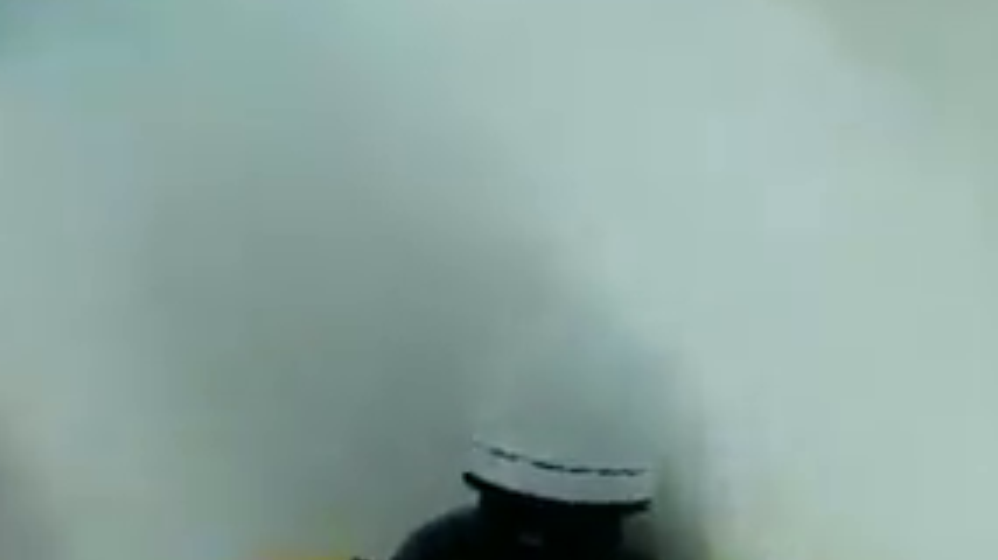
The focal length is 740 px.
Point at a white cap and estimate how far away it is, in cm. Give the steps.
Position in the image: (576, 400)
Opposite edges: (488, 392), (661, 435)
Size in pixels = √((661 − 488)² + (435 − 392)²) = 178 px
Physical size ≈ 3.2 cm
Depth = focal length × physical size ÷ size in pixels = 740 × 3.2 ÷ 178 = 13.3 cm
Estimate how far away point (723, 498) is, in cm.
12.3
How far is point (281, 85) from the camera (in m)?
0.148
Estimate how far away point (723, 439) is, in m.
0.125
